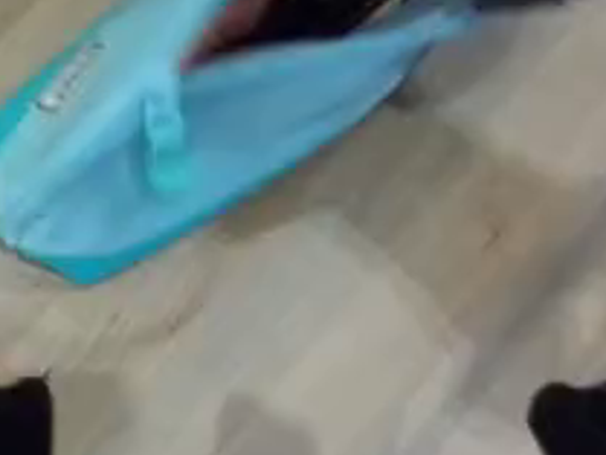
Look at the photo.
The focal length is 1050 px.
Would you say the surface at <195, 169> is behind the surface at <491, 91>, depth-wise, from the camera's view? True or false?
false
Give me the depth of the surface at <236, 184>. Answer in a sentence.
The distance from the camera to the surface at <236, 184> is 16.5 inches.
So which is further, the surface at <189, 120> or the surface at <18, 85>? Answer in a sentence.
Checking the surface at <189, 120> against the surface at <18, 85>, the farther from the camera turns out to be the surface at <18, 85>.
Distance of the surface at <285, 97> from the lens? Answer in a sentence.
Measured from the camera, the surface at <285, 97> is 15.3 inches away.
